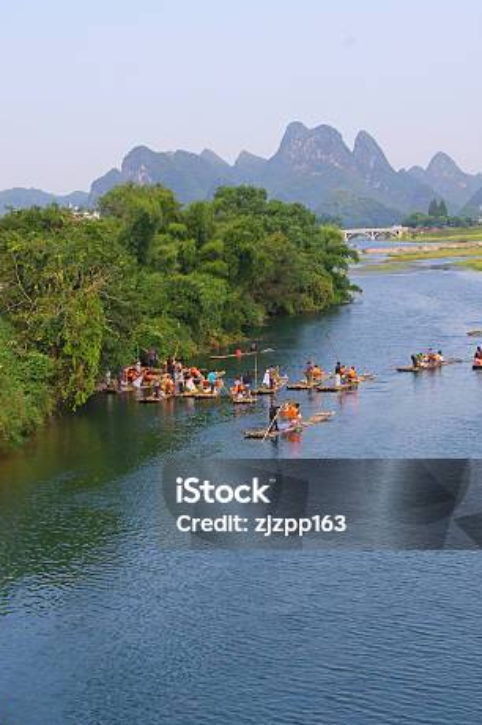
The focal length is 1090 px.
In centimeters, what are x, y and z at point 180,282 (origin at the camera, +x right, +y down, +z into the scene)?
(-379, -497, 6821)

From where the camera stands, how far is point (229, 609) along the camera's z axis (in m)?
26.5

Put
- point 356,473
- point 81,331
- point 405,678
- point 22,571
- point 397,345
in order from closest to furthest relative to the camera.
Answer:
point 405,678 → point 22,571 → point 356,473 → point 81,331 → point 397,345

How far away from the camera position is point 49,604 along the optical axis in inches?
1069

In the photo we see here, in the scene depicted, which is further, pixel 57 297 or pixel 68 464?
pixel 57 297

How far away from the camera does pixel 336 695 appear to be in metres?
22.2

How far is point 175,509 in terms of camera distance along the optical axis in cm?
3457

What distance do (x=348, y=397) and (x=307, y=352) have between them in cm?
1599

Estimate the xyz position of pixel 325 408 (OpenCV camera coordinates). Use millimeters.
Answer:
(3779, 2084, 49106)

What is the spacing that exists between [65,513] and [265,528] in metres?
6.52

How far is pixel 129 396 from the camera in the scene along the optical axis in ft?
178

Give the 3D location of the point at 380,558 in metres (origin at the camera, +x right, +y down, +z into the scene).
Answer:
(3.71, 5.22, 29.25)

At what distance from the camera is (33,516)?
1335 inches

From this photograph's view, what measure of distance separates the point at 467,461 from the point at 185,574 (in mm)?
13230

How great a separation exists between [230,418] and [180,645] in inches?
923

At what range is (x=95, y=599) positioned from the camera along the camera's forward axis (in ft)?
89.6

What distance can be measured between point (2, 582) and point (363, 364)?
1411 inches

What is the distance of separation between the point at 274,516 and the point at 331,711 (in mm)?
11904

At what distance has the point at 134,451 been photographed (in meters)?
42.0

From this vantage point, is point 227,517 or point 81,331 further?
point 81,331

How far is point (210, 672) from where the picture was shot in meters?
23.4

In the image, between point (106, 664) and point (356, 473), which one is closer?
point (106, 664)

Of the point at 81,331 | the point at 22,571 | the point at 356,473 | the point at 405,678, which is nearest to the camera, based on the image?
the point at 405,678
